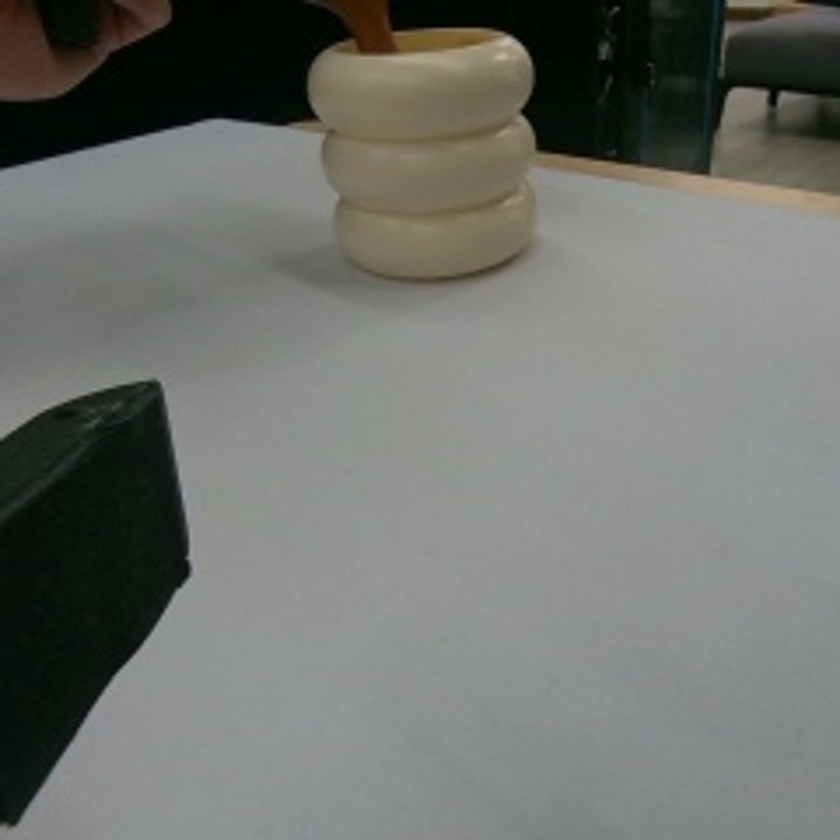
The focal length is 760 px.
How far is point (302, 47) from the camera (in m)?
1.111
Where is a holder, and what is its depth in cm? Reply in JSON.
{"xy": [432, 159], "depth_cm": 33.1}
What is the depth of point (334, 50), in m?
0.343
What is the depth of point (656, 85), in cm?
167.0
